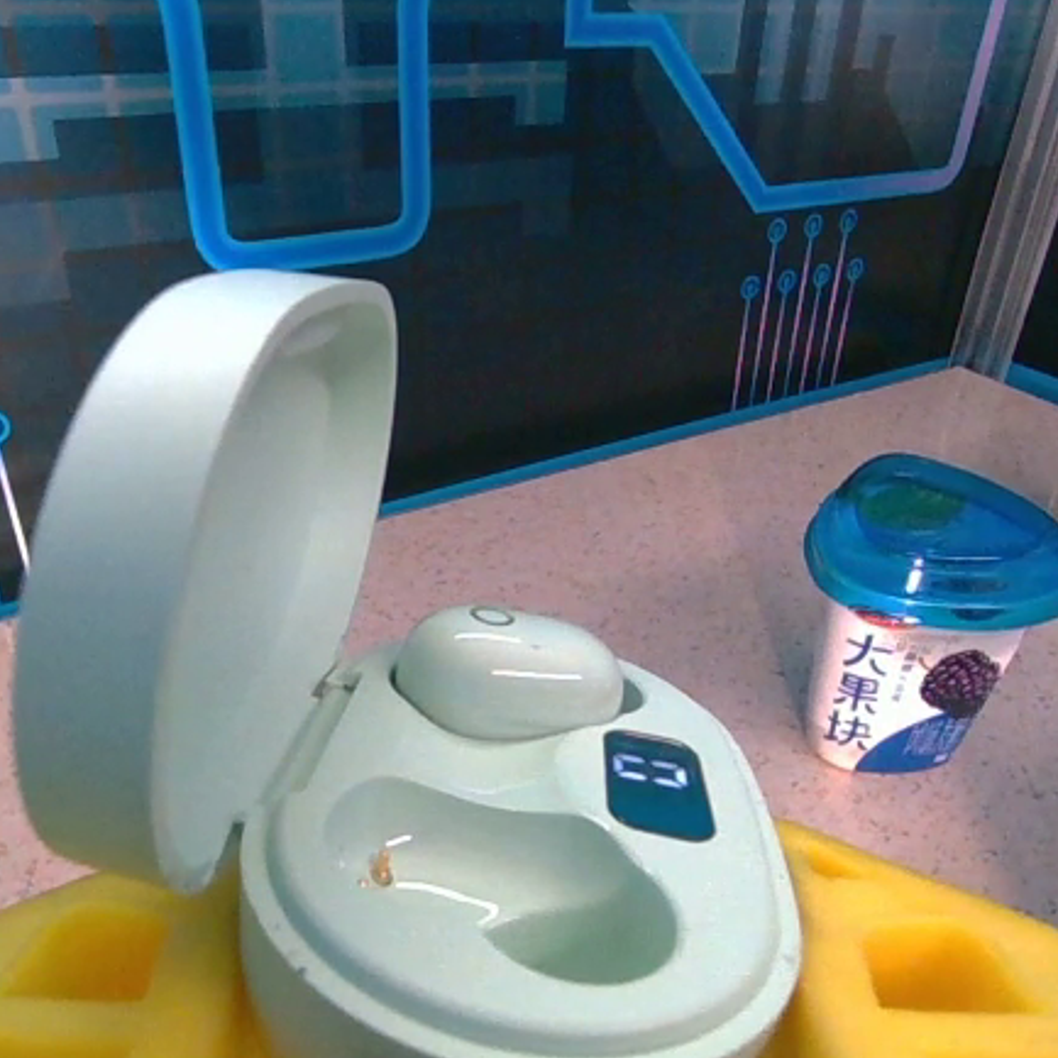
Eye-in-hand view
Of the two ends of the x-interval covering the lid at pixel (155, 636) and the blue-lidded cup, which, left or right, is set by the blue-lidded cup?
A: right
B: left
A
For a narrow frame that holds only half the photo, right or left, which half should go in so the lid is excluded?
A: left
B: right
B
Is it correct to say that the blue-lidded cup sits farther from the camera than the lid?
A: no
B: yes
B
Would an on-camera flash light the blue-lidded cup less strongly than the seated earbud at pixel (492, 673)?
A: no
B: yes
B
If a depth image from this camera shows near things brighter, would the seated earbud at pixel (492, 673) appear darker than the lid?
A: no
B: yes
B
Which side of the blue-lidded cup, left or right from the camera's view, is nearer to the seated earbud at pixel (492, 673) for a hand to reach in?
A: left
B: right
A
